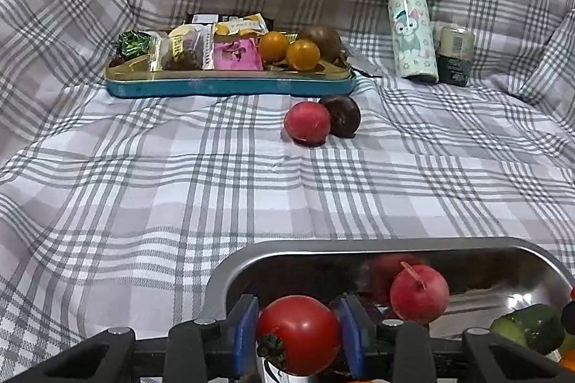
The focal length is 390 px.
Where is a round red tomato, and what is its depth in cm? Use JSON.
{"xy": [298, 335], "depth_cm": 13.2}
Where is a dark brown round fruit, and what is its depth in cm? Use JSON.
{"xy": [339, 115], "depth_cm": 36.1}
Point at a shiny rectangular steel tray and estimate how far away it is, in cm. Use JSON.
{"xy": [350, 246], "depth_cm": 23.4}
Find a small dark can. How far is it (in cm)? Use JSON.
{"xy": [455, 48], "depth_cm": 53.4}
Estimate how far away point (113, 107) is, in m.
0.380
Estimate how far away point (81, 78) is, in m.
0.395
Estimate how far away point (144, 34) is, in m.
0.435
